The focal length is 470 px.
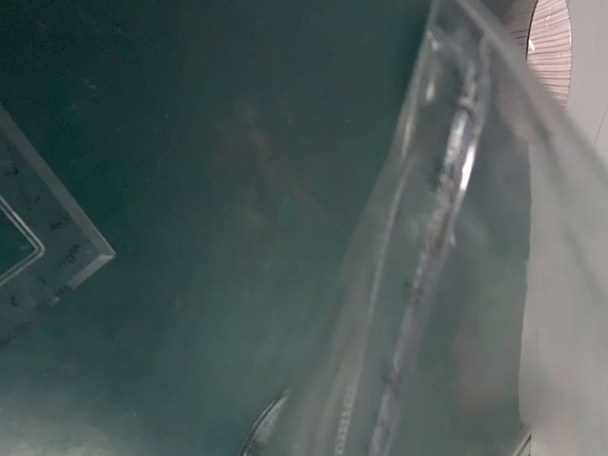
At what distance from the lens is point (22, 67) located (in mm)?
170

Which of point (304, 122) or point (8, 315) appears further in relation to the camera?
point (304, 122)

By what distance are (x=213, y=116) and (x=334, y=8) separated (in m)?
0.09

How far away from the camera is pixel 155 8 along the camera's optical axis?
195 millimetres

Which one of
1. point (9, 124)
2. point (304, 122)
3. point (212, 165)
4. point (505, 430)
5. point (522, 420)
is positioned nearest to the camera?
point (9, 124)

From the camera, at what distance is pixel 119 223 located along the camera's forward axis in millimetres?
195

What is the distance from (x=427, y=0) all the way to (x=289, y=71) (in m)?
0.14

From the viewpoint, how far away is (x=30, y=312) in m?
0.18

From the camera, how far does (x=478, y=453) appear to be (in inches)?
19.01

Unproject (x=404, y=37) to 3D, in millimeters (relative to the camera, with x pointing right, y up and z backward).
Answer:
(68, 116, -304)

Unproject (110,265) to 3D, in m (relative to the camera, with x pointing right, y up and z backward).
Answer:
(-0.068, -0.013, -0.195)

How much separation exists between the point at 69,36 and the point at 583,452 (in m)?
0.68

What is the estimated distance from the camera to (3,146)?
0.17m

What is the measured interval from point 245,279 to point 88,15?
0.378 feet

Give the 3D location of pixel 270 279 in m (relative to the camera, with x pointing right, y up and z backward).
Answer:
(-0.014, -0.024, -0.248)

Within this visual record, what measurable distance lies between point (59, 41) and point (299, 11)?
10.9cm

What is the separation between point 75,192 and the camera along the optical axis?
0.602 feet

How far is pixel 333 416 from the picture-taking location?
0.30 metres

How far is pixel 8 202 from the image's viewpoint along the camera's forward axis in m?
0.17

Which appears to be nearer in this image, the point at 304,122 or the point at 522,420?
the point at 304,122

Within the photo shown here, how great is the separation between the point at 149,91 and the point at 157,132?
14 mm

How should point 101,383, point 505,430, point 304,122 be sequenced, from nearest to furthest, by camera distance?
1. point 101,383
2. point 304,122
3. point 505,430

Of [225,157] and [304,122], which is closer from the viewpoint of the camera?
[225,157]
